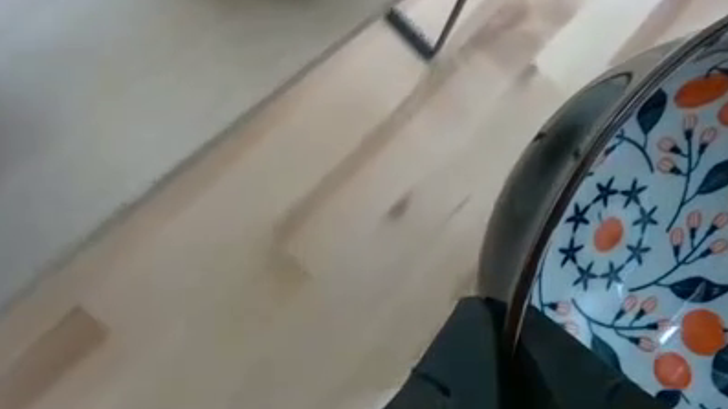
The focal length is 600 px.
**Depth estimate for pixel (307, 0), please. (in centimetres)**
27.7

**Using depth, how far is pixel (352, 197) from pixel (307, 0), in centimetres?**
16.3

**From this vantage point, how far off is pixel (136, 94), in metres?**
0.250

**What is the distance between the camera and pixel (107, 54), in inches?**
10.0

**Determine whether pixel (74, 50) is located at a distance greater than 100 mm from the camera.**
Yes

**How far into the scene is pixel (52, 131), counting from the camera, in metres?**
0.240

